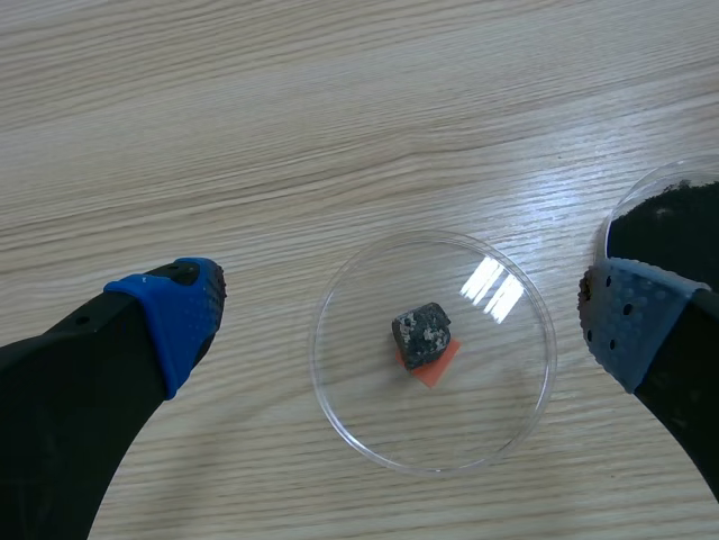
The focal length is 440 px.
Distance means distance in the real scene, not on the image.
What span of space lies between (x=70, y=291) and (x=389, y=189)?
160mm

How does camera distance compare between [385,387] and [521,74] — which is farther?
[521,74]

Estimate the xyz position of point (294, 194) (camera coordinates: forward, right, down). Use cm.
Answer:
(21.0, -3.3, -4.0)

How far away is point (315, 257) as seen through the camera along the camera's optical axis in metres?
0.199

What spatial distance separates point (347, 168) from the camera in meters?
0.211

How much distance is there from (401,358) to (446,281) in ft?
0.124

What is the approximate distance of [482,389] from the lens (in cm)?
17.2

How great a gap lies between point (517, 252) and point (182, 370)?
142mm

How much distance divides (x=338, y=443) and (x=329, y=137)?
5.58 inches

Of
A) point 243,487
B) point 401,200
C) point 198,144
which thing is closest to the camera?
point 243,487

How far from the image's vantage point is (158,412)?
0.186 metres

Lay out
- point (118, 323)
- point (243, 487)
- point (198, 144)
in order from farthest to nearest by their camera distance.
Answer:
point (198, 144) → point (243, 487) → point (118, 323)

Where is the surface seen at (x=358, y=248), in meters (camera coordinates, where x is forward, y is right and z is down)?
(0.197, -0.002, -0.013)

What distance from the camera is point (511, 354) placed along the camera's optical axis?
0.574 feet

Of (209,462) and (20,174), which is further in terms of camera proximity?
(20,174)

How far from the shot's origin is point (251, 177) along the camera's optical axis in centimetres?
21.7

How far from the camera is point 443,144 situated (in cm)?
20.8

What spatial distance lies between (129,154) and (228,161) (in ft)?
0.185

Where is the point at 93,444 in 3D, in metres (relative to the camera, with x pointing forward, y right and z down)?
(0.073, -0.045, 0.028)

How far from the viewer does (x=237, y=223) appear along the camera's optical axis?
209mm

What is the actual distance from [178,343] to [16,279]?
0.179 metres

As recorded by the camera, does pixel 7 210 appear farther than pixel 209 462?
Yes

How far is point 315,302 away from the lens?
192 millimetres
